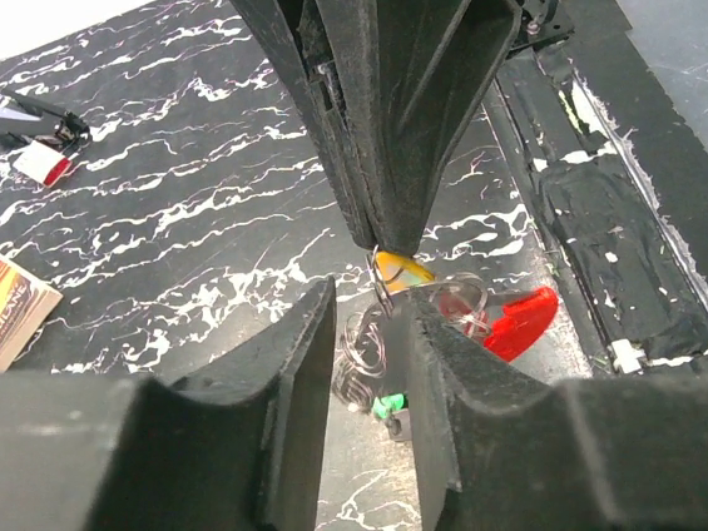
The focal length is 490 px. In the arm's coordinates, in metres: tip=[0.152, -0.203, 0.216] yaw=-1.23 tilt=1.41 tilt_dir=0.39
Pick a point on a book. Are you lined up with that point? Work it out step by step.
Book: at (15, 302)
Spot straight below the gripper: (446, 417)
Error right in the image ~ -0.383 m
Error up in the image ~ 0.107 m
Image right, in the arm's axes = (cos(yaw), sin(yaw)) = (cos(-1.23), sin(-1.23)) = (0.334, -0.942)
Image up, in the arm's axes = (-sin(yaw), cos(yaw)) = (0.942, 0.334)
Move = error right * image right + error up * image up = -0.383 * (0.334, -0.942) + 0.107 * (0.942, 0.334) = (-0.027, 0.397) m
Goal = tip + move = (0.152, -0.203) + (-0.027, 0.397) = (0.125, 0.194) m
Length of the move = sqrt((-0.027)**2 + 0.397**2) = 0.398 m
Lined up (within 0.02 m)? 0.398 >= 0.02, so no
